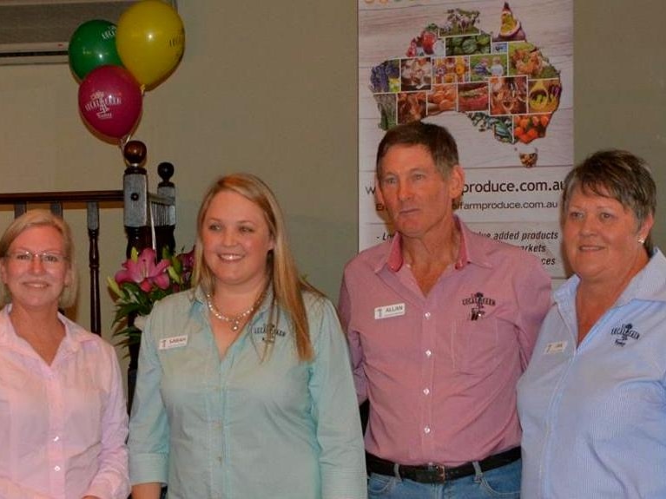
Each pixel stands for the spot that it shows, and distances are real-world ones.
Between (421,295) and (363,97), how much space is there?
8.21 ft

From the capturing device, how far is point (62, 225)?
255 centimetres

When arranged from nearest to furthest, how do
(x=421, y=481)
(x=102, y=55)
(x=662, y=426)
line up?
(x=662, y=426) < (x=421, y=481) < (x=102, y=55)

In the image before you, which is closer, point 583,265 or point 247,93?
point 583,265

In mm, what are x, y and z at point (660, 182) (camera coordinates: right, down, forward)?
(1688, -345, 4554)

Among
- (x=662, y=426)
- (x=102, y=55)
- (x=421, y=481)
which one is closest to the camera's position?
(x=662, y=426)

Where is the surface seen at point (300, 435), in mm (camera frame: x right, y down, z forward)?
(-83, 481, 2268)

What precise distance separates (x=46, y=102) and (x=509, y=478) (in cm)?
370

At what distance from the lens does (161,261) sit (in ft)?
11.3

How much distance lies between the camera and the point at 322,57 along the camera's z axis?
16.0 feet

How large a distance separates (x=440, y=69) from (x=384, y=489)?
2816mm

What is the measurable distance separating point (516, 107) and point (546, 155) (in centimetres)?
30

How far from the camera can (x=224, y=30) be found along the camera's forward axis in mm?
4939

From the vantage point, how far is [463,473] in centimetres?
238

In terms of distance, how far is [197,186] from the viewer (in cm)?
498

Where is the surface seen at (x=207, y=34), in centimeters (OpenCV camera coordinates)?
(-71, -122, 495)

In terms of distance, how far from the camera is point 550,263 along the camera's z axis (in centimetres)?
457

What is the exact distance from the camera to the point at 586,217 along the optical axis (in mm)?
2134

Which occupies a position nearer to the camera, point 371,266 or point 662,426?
point 662,426

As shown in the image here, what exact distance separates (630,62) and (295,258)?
81.0 inches

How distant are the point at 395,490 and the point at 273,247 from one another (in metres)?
0.75

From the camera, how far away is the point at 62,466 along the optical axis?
234 centimetres

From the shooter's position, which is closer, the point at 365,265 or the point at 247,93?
the point at 365,265
